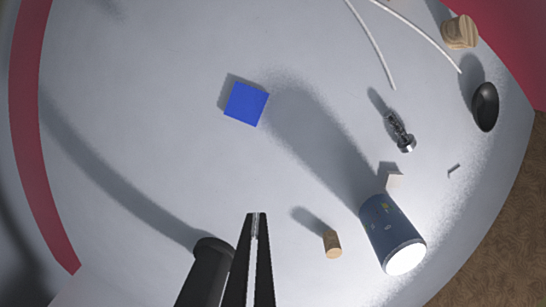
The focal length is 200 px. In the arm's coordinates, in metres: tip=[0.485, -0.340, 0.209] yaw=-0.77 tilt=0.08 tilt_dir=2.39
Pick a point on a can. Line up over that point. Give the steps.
Can: pixel (391, 234)
Where the gripper would land: (271, 151)
Offset right in the picture ≈ 0.154 m
Offset up in the picture ≈ -0.078 m
Picture right, in the arm's axes = (cos(yaw), sin(yaw)) = (cos(-0.77), sin(-0.77)) = (0.718, -0.696)
Picture up, in the arm's axes = (-sin(yaw), cos(yaw)) = (0.696, 0.718)
Move = offset right × picture right + offset up × picture up = 0.154 × (0.718, -0.696) + (-0.078) × (0.696, 0.718) = (0.056, -0.163) m
Goal = tip + move = (0.485, -0.340) + (0.056, -0.163) = (0.541, -0.503) m
Length of the move = √(0.056² + (-0.163)²) = 0.172 m
Lined up already (within 0.02 m)? 0.172 ≥ 0.02, so no
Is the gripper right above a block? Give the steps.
Block: pixel (392, 179)
Where the gripper would land: (271, 151)
Offset right in the picture ≈ 0.187 m
Offset up in the picture ≈ -0.040 m
Picture right, in the arm's axes = (cos(yaw), sin(yaw)) = (cos(-0.77), sin(-0.77)) = (0.718, -0.696)
Picture up, in the arm's axes = (-sin(yaw), cos(yaw)) = (0.696, 0.718)
Move = offset right × picture right + offset up × picture up = 0.187 × (0.718, -0.696) + (-0.040) × (0.696, 0.718) = (0.106, -0.159) m
Goal = tip + move = (0.485, -0.340) + (0.106, -0.159) = (0.591, -0.499) m
Length of the move = √(0.106² + (-0.159)²) = 0.191 m
Lined up (within 0.02 m)? 0.191 ≥ 0.02, so no
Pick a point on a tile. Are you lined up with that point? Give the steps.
Tile: pixel (246, 103)
Where the gripper would land: (271, 151)
Offset right in the picture ≈ -0.030 m
Offset up in the picture ≈ 0.068 m
Picture right, in the arm's axes = (cos(yaw), sin(yaw)) = (cos(-0.77), sin(-0.77)) = (0.718, -0.696)
Picture up, in the arm's axes = (-sin(yaw), cos(yaw)) = (0.696, 0.718)
Move = offset right × picture right + offset up × picture up = -0.030 × (0.718, -0.696) + 0.068 × (0.696, 0.718) = (0.026, 0.070) m
Goal = tip + move = (0.485, -0.340) + (0.026, 0.070) = (0.511, -0.270) m
Length of the move = √(0.026² + 0.070²) = 0.075 m
Lined up (within 0.02 m)? 0.075 ≥ 0.02, so no
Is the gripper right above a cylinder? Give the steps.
Cylinder: pixel (332, 244)
Where the gripper would land: (271, 151)
Offset right in the picture ≈ 0.095 m
Offset up in the picture ≈ -0.143 m
Picture right, in the arm's axes = (cos(yaw), sin(yaw)) = (cos(-0.77), sin(-0.77)) = (0.718, -0.696)
Picture up, in the arm's axes = (-sin(yaw), cos(yaw)) = (0.696, 0.718)
Move = offset right × picture right + offset up × picture up = 0.095 × (0.718, -0.696) + (-0.143) × (0.696, 0.718) = (-0.031, -0.169) m
Goal = tip + move = (0.485, -0.340) + (-0.031, -0.169) = (0.454, -0.509) m
Length of the move = √((-0.031)² + (-0.169)²) = 0.172 m
Lined up (within 0.02 m)? 0.172 ≥ 0.02, so no
